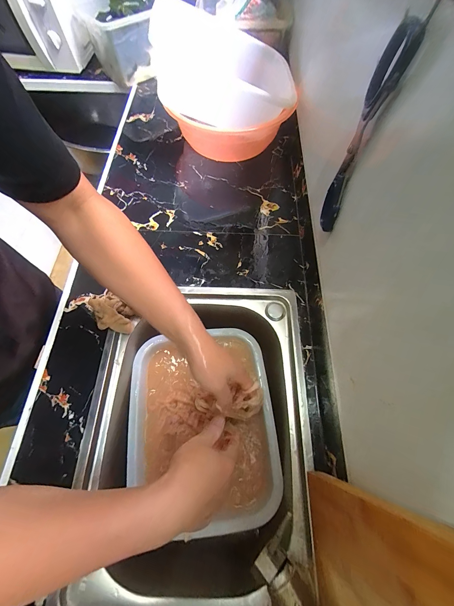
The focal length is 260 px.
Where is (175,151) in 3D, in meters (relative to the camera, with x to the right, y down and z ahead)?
(-0.156, -0.457, 0.774)

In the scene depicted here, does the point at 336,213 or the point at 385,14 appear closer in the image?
the point at 336,213

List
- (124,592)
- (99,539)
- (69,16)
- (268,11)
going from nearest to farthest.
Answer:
(99,539) → (124,592) → (268,11) → (69,16)

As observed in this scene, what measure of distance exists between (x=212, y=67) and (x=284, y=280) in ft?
2.10

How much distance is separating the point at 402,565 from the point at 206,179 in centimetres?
69.4

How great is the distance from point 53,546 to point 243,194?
2.099 feet

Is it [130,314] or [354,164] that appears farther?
[130,314]

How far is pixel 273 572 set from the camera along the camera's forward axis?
0.29 meters

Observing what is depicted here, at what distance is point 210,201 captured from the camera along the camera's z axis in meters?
0.61

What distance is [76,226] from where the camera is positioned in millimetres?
312

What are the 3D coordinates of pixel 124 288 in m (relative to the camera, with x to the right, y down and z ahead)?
(-0.133, -0.019, 0.333)

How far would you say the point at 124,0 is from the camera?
64.6cm

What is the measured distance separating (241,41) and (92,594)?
1014 mm

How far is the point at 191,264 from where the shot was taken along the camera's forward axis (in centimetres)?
53.5

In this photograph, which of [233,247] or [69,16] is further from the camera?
[69,16]

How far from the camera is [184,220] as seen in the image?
0.59m

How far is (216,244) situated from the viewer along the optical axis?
55.6 cm

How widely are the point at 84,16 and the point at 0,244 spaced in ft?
2.04

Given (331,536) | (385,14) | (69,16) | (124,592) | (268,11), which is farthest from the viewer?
(69,16)

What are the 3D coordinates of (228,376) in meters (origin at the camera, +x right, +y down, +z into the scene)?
(0.002, 0.096, 0.343)

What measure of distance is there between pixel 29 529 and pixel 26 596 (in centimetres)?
4.2

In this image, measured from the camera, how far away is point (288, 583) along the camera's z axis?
0.28 m

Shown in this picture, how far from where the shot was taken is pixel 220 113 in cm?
80.1
